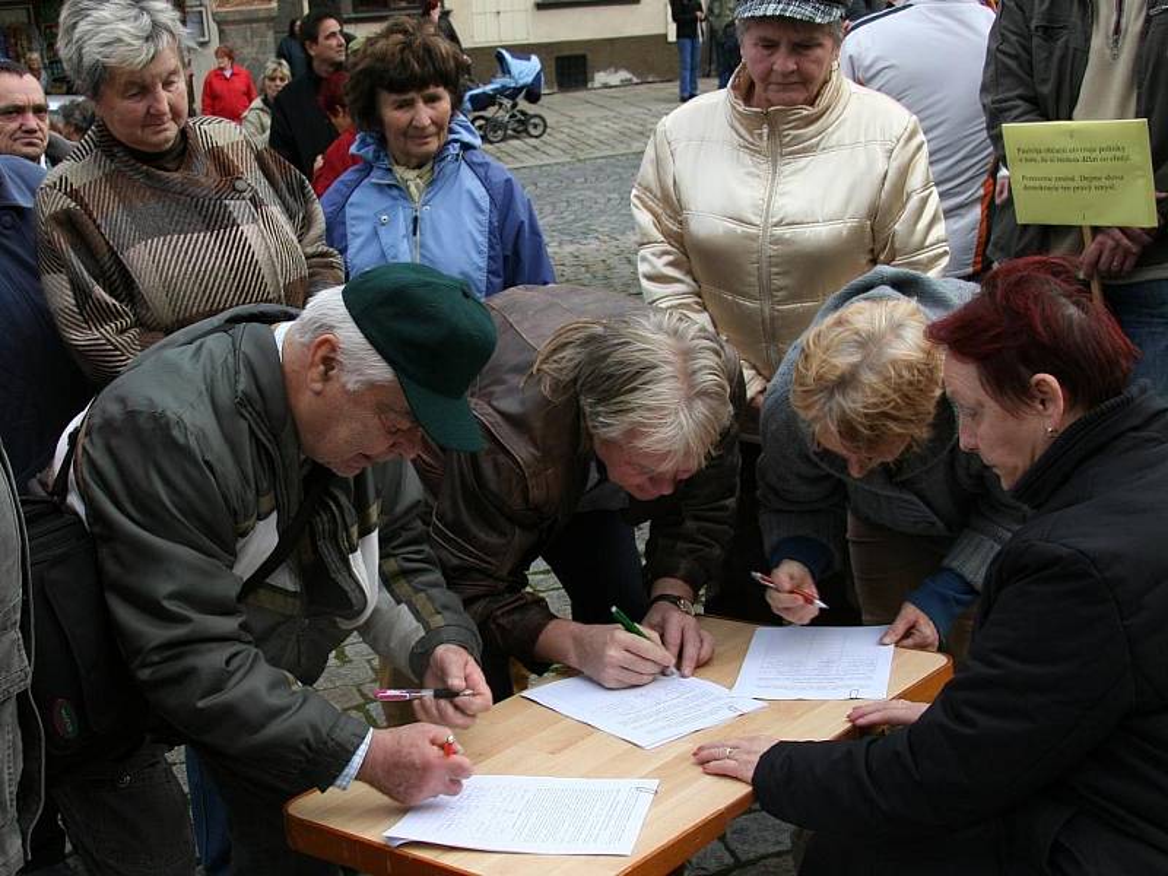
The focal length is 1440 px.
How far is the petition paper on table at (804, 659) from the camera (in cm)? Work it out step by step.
Opposite edges: (742, 663), (891, 663)
Physical span: about 29.9 cm
Span in pixels = 891 - 742 = 149 px
Depth = focal length * physical span / span in pixels = 1440 * 29.9 / 149 = 289.0 cm
